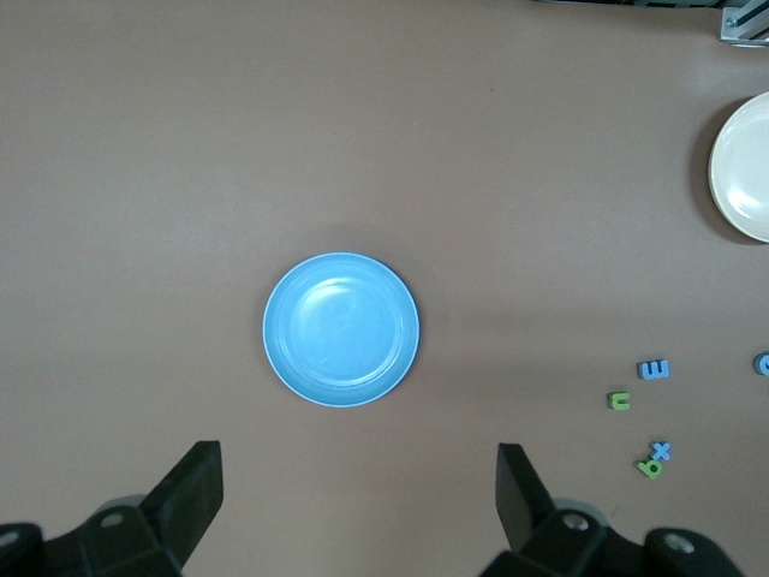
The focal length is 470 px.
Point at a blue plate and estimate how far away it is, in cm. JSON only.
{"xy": [343, 328], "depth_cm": 61.5}
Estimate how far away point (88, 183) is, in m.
0.60
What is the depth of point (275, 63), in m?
0.60
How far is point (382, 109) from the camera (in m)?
0.61
